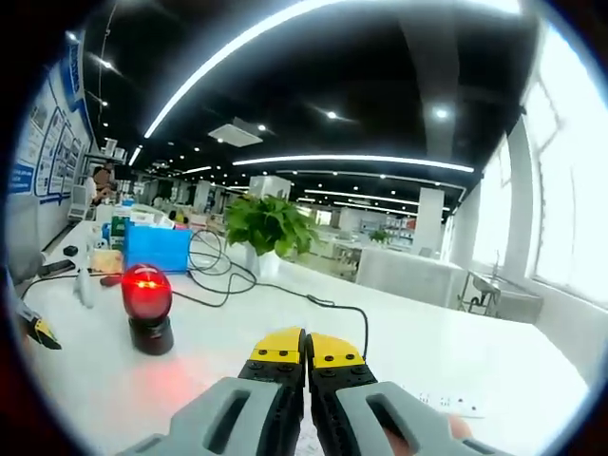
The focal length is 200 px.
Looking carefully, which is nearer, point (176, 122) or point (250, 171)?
point (176, 122)

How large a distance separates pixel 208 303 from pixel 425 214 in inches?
205.66

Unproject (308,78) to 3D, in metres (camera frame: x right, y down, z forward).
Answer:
(-0.097, -2.053, 2.051)

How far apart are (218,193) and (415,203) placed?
5.024m

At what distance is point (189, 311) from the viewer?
365 millimetres

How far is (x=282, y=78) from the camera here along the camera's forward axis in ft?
6.848

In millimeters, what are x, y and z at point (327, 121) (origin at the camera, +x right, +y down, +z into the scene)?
(194, -1908, 2989)

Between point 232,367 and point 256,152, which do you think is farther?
point 256,152

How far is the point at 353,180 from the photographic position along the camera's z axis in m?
4.820

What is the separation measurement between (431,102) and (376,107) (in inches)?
32.32

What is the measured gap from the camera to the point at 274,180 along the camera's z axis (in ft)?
15.637

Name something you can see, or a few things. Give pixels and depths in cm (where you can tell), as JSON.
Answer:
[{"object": "blue rectangular box", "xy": [154, 247], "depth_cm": 44.9}, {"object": "scanner", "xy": [147, 304]}, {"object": "green potted plant", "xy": [266, 228], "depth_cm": 66.9}, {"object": "black cable", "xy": [332, 305]}]

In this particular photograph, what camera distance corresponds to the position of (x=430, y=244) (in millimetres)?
4526

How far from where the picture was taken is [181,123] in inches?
128.58

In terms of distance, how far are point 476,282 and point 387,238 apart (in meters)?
2.058

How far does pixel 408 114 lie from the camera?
229.9 cm

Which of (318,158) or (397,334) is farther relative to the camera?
(318,158)

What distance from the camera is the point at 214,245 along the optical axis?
1.073m
